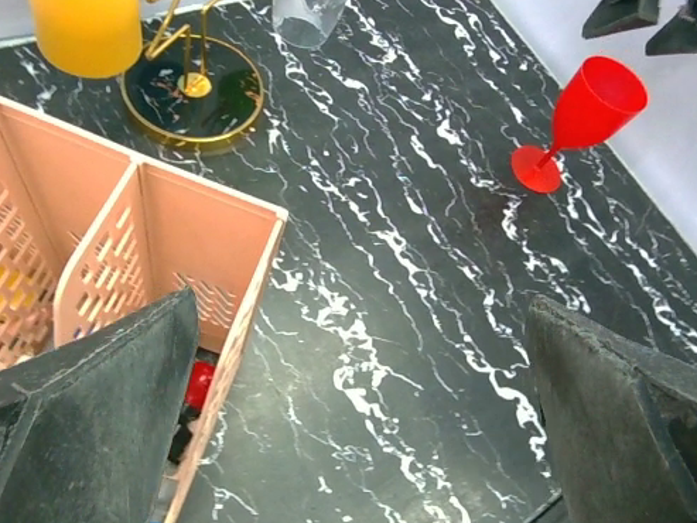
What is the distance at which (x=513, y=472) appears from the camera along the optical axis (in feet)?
1.81

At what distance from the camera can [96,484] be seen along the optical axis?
0.10 metres

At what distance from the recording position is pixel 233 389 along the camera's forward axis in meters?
0.52

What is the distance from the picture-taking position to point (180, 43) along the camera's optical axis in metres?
0.65

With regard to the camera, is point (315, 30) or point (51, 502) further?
point (315, 30)

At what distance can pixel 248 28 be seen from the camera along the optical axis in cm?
70.7

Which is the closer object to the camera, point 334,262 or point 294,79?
point 334,262

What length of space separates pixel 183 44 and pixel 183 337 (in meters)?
0.60

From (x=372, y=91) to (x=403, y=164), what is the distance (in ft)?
0.38

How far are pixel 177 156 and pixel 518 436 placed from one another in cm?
46.6

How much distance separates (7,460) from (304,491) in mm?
460

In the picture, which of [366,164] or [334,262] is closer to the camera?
[334,262]

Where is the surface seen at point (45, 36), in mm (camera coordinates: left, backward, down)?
(233, -424, -174)

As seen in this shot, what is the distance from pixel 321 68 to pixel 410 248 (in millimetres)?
269

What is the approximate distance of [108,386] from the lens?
0.10m

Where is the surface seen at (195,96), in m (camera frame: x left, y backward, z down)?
(0.171, -0.619, -0.185)

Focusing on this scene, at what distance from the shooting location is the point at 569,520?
1.797 ft

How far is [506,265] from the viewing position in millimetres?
655

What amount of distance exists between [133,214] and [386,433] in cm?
33.3

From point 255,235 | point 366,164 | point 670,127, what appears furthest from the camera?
point 670,127

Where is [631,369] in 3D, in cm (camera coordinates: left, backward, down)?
(-4.7, -9.0, 1.8)

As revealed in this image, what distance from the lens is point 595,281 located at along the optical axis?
2.224 ft

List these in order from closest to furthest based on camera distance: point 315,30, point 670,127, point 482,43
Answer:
point 315,30 < point 670,127 < point 482,43
